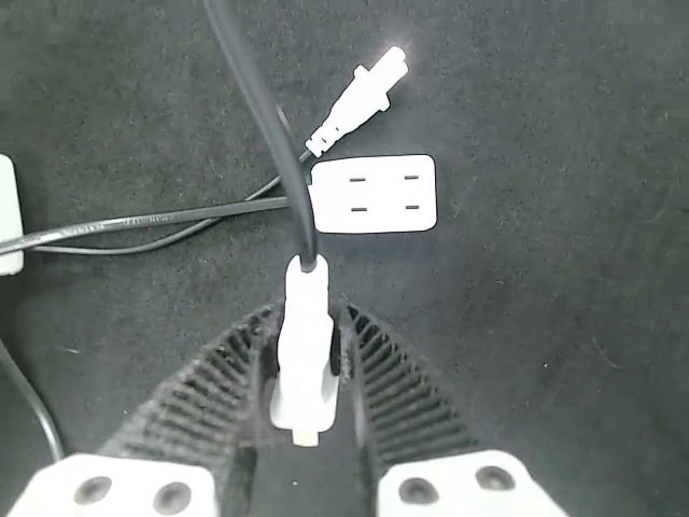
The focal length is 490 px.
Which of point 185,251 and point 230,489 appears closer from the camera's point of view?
point 230,489

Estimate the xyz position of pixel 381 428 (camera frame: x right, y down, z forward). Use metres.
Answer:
(0.008, 0.032, 0.089)

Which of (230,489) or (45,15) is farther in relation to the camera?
(45,15)

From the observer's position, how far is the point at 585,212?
21.2cm

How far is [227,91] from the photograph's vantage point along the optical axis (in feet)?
0.68

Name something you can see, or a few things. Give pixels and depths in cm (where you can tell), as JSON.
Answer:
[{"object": "black-sheathed cord", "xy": [261, 108]}, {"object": "plug", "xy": [304, 357], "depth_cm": 11.8}]

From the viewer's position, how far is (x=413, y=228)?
0.19 meters

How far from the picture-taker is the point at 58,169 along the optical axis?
20.5 centimetres

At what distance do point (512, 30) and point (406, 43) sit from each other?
0.154 ft

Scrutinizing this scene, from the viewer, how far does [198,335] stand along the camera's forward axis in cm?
20.6

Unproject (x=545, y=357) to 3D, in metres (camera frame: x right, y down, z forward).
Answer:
(0.089, 0.045, 0.210)

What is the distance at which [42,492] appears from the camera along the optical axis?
0.235ft

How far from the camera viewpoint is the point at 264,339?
0.373 ft

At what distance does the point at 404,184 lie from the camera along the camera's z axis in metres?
0.19

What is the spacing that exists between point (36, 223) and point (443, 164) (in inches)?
6.82

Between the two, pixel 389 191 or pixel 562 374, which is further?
pixel 562 374

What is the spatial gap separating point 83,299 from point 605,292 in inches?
8.72

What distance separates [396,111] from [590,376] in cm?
14.1
